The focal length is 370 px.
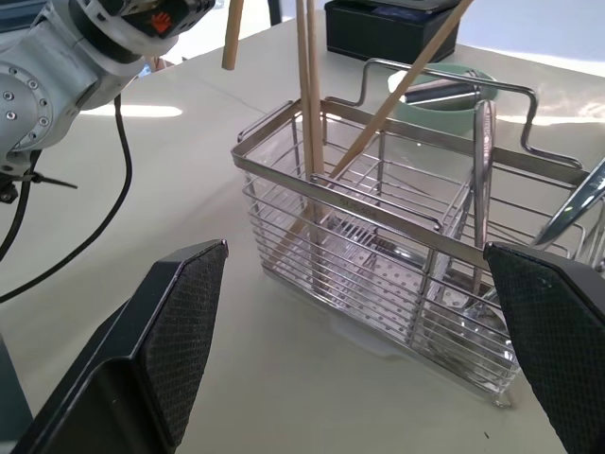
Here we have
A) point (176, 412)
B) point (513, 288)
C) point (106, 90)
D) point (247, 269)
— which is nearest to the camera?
point (176, 412)

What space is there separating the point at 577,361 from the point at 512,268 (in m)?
0.027

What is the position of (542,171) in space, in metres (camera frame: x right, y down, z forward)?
(0.134, -0.030, 0.204)

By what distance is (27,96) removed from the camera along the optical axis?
0.230 meters

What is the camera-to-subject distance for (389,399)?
26.0cm

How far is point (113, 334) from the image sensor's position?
2.38 inches

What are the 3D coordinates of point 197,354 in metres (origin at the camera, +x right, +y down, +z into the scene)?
(-0.022, 0.027, 0.079)

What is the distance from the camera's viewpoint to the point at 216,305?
9.4 centimetres

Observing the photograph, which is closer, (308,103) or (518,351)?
(518,351)

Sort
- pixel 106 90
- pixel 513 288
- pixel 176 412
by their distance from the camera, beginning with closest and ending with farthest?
pixel 176 412 < pixel 513 288 < pixel 106 90

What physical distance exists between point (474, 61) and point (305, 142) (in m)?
0.532

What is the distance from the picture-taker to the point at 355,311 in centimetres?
30.0

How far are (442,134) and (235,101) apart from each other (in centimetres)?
44.0

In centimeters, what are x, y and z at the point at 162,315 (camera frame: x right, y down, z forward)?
(-2.3, 1.5, 6.4)

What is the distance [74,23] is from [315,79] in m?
0.159

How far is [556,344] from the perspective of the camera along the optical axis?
71mm

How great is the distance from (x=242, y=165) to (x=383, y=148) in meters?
0.100

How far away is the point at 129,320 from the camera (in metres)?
0.063

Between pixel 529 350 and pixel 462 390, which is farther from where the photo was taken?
pixel 462 390

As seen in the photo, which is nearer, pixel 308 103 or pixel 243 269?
pixel 308 103

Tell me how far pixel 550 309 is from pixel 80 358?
86mm

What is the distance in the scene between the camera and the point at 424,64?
0.215 m

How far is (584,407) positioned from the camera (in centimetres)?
6.5
